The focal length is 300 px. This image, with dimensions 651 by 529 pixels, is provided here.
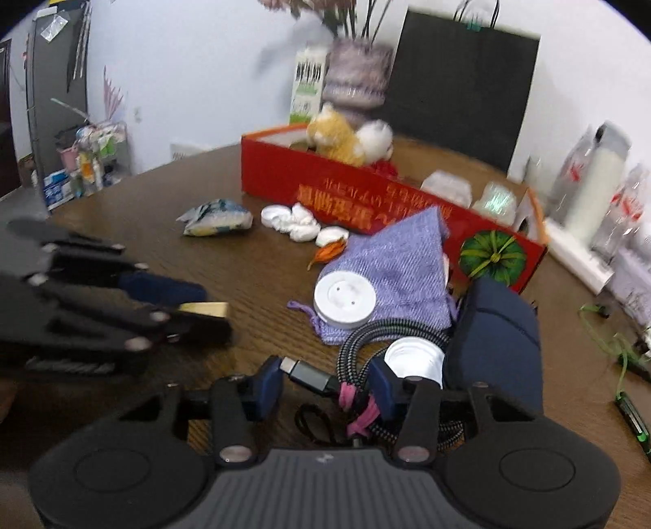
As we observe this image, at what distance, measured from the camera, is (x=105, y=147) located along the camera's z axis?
1104 millimetres

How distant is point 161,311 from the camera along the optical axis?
126 millimetres

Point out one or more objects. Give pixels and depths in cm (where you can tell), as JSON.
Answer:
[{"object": "navy case", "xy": [496, 338], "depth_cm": 15.7}, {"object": "braided cable", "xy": [358, 338]}, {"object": "block", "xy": [206, 309]}, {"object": "white lid", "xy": [415, 358], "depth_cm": 16.7}]

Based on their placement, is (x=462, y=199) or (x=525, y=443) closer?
(x=525, y=443)

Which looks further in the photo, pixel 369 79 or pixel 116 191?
pixel 369 79

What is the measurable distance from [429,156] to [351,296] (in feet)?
1.06

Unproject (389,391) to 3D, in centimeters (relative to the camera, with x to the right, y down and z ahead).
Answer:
(2.2, 3.5, 10.0)

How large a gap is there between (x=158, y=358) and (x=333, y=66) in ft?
1.92

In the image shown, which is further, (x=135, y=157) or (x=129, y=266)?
(x=135, y=157)

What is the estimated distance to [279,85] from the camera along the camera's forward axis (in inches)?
26.72

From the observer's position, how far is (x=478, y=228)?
0.715ft

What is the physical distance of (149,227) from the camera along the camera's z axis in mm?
269

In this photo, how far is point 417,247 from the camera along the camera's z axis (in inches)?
7.47

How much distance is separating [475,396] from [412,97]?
0.53 meters

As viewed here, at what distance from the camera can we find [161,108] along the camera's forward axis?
996 mm

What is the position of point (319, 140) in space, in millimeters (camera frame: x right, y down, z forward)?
(-9, -198, 360)

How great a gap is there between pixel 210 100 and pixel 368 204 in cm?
92.8

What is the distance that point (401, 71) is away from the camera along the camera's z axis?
423mm
